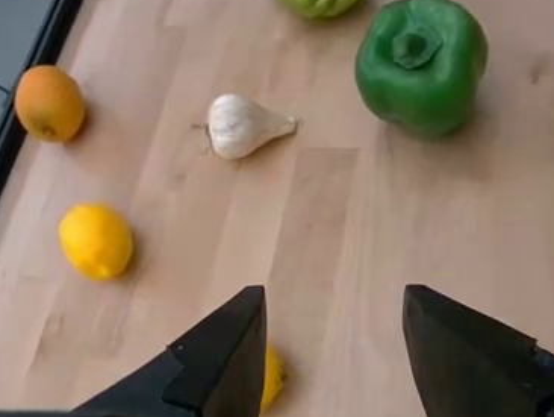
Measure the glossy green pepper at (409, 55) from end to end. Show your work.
True span ≈ 7.4 cm
Endpoints: (367, 36), (476, 87)
Span in the image = √((476 − 367)² + (87 − 36)²) = 120 px
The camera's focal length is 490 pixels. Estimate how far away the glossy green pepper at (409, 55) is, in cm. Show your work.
Distance from the camera = focal length × true span ÷ span in the image = 490 × 7.4 ÷ 120 = 30.2 cm
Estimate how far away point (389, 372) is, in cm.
30.1
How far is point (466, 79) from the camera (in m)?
0.29
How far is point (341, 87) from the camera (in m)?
0.39
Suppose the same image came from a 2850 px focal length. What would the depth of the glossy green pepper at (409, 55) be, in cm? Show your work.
Distance from the camera = focal length × true span ÷ span in the image = 2850 × 7.4 ÷ 120 = 175.8 cm
